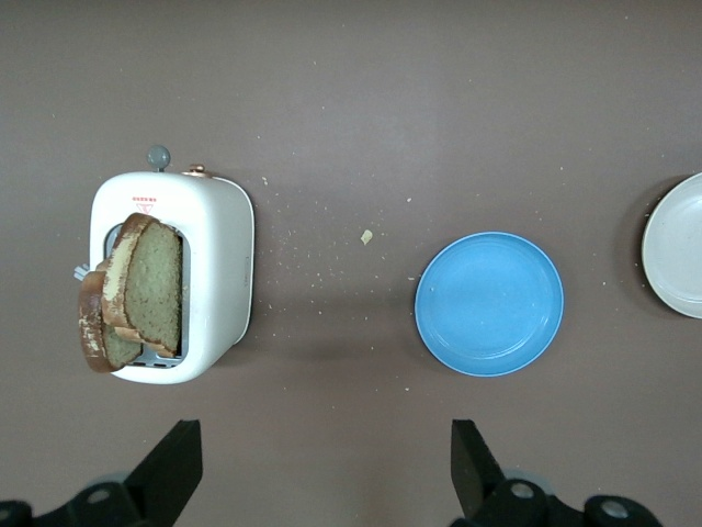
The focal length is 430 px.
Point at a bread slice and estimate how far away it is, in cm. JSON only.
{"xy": [143, 299], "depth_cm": 37.4}
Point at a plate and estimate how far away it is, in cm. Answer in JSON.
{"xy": [488, 302], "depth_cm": 58.6}
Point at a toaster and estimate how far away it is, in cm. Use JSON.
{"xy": [208, 209], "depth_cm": 43.3}
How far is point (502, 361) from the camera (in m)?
0.592
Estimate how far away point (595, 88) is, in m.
0.546
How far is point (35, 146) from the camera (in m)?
0.574
